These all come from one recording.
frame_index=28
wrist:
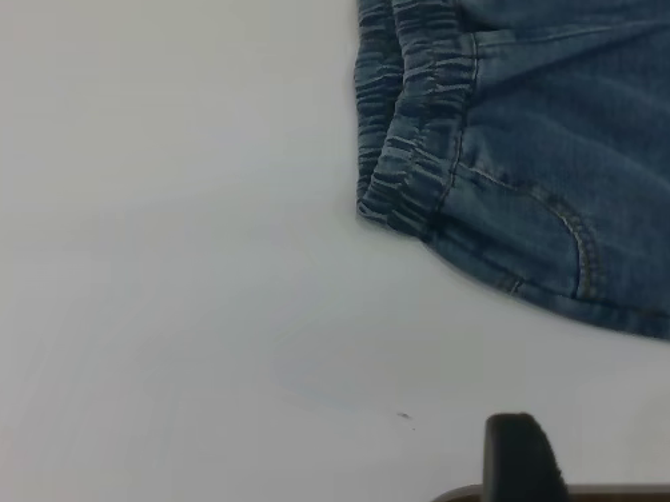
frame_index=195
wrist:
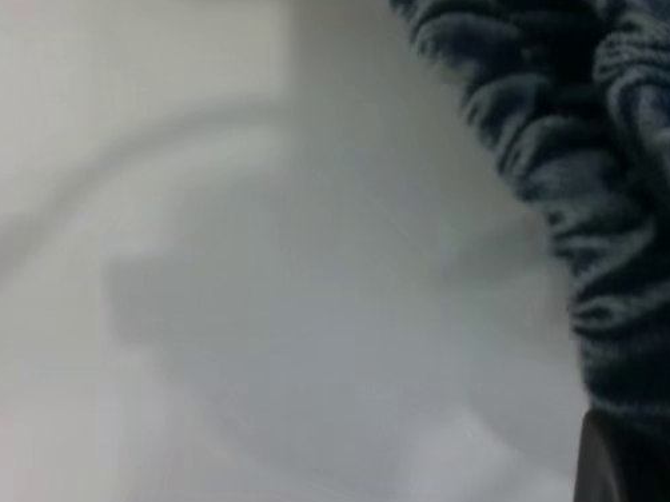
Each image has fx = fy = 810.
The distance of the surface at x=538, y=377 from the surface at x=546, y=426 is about 1.2 cm.
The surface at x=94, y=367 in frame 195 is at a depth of 17.6 cm.
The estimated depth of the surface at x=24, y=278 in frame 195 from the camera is 17.1 cm.
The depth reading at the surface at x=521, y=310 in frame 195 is 18.0 cm.
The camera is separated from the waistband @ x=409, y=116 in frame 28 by 46.9 cm.
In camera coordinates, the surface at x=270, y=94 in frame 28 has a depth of 52.1 cm.
